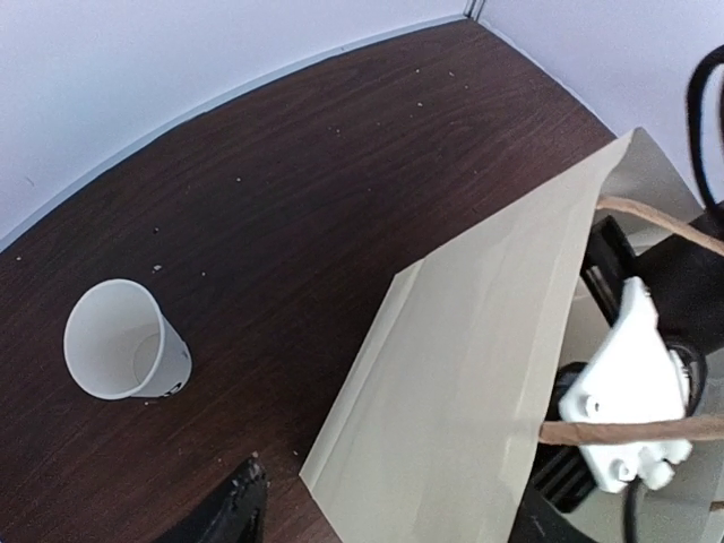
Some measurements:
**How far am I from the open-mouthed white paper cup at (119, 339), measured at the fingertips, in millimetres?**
295 millimetres

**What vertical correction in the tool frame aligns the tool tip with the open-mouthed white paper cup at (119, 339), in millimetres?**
down 76 millimetres

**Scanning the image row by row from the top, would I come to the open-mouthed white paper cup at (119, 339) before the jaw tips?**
yes

